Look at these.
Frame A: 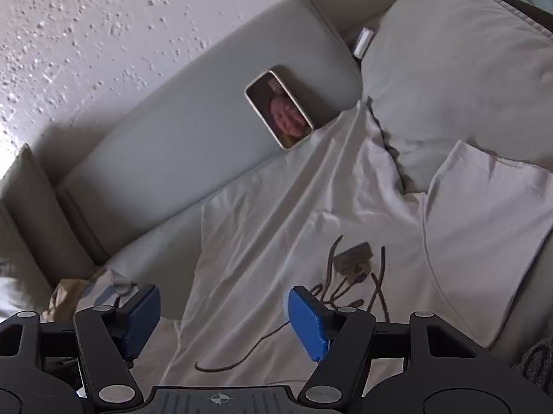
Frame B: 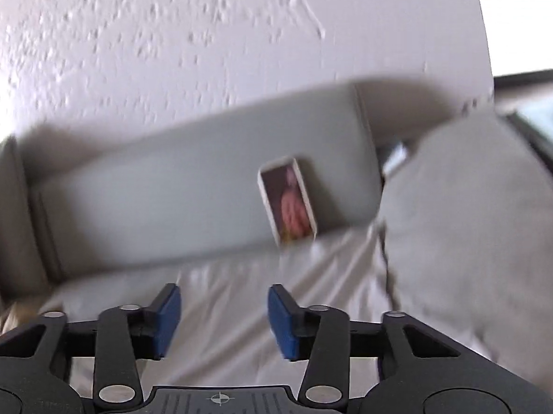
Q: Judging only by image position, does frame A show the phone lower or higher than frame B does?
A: higher
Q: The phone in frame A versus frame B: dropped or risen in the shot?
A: risen
